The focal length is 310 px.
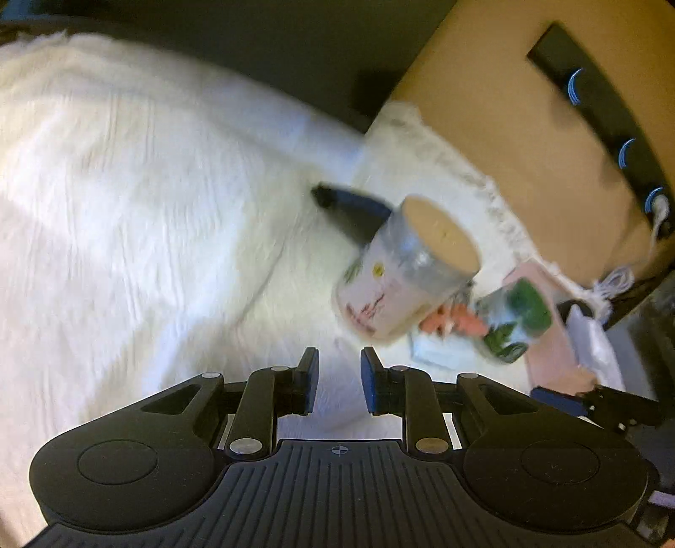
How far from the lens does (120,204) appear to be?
16.7 cm

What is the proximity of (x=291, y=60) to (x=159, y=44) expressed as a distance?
165 mm

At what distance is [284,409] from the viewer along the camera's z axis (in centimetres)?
9.0

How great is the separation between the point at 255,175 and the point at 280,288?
0.296 ft

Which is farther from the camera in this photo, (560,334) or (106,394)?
(560,334)

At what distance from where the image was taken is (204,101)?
276 mm

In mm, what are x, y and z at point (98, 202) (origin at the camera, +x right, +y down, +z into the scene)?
(-163, -53, 160)

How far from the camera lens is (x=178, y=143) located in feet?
0.659

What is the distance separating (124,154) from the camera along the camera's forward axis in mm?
175

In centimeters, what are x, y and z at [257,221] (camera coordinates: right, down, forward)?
(-5.7, -4.0, 21.1)

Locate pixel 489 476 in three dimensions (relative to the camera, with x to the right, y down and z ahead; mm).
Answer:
(30, 39, 48)

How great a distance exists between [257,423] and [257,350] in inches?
4.86

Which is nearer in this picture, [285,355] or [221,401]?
[221,401]

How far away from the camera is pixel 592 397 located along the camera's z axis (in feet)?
0.614

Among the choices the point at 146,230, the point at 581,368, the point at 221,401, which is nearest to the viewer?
the point at 221,401

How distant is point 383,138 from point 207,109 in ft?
0.680

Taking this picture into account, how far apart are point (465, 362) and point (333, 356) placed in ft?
0.444

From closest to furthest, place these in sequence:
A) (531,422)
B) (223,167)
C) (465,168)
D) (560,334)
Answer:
(531,422), (223,167), (560,334), (465,168)

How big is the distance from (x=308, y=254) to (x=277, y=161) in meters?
0.089

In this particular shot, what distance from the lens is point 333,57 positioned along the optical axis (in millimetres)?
244

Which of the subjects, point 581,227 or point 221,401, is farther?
point 581,227

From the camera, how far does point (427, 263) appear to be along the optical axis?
182mm

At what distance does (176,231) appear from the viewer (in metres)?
0.180
